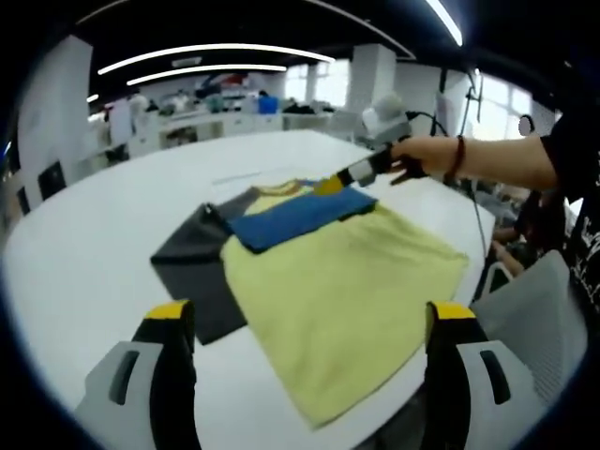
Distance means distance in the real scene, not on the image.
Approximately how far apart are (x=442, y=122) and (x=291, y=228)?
2.972 ft

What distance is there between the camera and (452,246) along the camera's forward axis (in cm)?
33.2

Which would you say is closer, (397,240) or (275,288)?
(275,288)

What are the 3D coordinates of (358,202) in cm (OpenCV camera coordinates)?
(11.0, -4.3, 42.6)

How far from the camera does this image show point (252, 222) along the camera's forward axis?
341 mm

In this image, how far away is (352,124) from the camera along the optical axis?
250.2 cm

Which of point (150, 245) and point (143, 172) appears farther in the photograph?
point (143, 172)

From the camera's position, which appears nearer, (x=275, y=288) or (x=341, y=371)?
(x=341, y=371)

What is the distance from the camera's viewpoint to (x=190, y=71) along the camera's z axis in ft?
12.822

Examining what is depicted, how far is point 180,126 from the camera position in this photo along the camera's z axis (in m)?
1.744

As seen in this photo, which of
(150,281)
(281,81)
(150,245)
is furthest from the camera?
(281,81)

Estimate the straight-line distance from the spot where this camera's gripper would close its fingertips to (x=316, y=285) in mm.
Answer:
130

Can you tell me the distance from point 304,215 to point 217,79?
21.755 ft

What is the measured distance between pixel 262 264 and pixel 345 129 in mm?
2669

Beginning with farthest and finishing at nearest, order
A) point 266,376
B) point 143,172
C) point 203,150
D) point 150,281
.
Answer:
point 203,150 > point 143,172 > point 150,281 > point 266,376

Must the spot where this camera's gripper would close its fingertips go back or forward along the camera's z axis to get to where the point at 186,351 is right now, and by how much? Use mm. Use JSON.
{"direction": "back", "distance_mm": 63}

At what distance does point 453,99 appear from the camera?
9.179ft

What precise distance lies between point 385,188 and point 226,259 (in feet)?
1.489

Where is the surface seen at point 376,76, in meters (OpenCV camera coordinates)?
(1.432, -3.046, 3.189)

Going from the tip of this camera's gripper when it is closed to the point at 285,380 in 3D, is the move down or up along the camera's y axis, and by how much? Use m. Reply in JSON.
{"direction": "down", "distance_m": 0.102}

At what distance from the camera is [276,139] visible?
3.089 feet

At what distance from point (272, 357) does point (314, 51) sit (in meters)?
6.311

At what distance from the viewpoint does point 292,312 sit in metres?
0.214

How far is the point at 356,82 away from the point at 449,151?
183.37 inches

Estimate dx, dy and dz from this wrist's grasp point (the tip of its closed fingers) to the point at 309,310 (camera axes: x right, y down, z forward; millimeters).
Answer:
(5, 54, 93)

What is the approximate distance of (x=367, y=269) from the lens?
0.906 ft

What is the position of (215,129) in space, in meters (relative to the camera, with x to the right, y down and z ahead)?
(-1.246, -1.229, 2.264)
